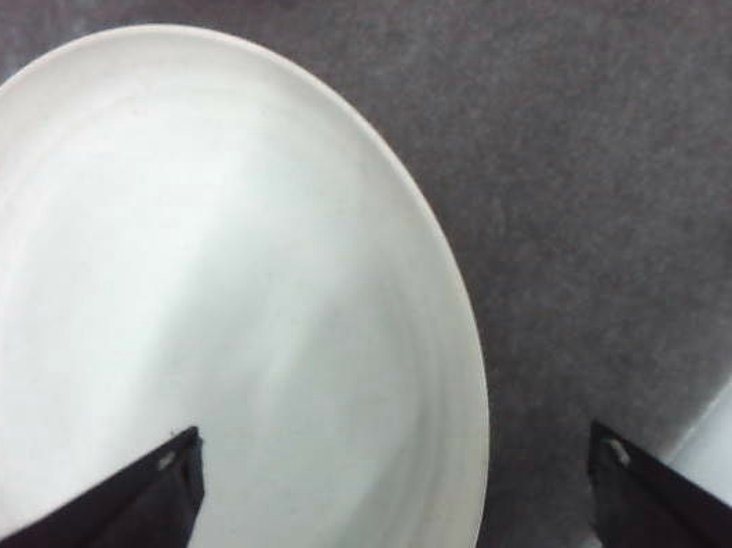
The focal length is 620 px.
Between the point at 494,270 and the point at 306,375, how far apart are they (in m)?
0.060

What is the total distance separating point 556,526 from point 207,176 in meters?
0.136

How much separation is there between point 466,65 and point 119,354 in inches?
5.52

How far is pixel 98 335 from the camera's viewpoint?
21.1 cm

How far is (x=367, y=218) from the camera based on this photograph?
0.155 meters

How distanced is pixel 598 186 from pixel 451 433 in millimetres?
69

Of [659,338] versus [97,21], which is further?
[97,21]

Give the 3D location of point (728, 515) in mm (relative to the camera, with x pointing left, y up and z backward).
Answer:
(-52, -35, -86)

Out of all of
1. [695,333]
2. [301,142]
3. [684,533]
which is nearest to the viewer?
[684,533]

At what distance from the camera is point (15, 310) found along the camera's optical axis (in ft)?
0.730

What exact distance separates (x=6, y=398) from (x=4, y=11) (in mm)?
139

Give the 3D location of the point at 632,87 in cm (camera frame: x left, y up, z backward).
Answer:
(-6.2, 4.4, -14.6)

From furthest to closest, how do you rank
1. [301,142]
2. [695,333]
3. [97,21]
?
[97,21] → [301,142] → [695,333]

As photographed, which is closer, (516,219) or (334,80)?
(516,219)

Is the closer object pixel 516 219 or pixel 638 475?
pixel 638 475

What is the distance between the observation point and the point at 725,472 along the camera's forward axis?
0.140m

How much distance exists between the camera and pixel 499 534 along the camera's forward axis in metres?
0.159

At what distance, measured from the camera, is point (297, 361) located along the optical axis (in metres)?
0.178

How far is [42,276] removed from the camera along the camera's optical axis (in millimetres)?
219

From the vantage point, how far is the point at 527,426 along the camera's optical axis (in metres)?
0.155

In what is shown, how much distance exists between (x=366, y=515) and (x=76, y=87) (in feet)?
0.487

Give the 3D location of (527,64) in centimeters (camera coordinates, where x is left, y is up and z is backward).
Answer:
(-4.0, 5.2, -15.5)

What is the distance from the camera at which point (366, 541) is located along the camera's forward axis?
167 millimetres
